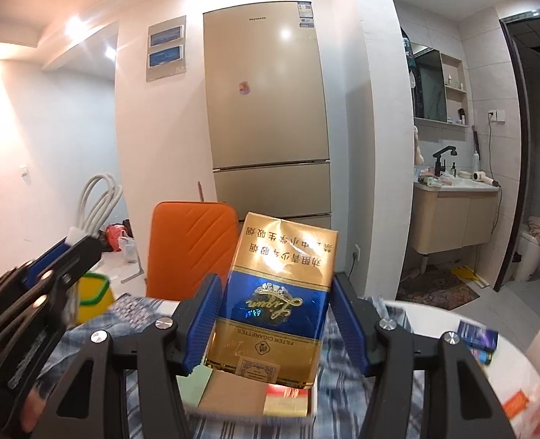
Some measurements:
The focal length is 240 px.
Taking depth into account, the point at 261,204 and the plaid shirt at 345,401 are 889 mm apart.
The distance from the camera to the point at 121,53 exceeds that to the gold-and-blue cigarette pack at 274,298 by 1118 mm.
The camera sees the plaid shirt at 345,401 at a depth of 238 mm.
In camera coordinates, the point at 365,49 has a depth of 877 mm.
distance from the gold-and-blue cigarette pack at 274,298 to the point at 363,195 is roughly 1294 mm
